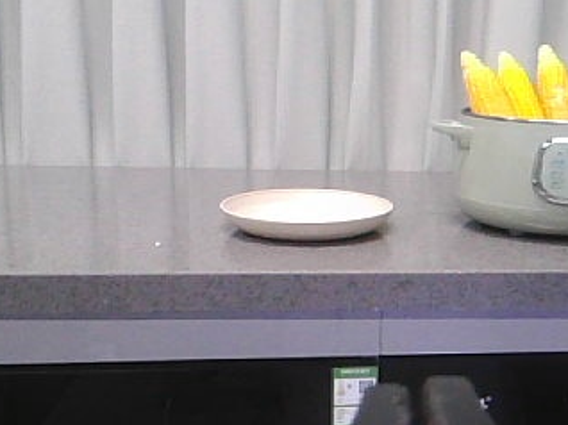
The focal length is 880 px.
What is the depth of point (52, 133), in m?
1.369
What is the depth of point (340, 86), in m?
1.400
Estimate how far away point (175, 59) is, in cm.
137.5
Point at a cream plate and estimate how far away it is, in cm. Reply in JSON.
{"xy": [283, 215], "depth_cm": 99.3}
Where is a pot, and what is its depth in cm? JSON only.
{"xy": [545, 175], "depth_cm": 92.4}
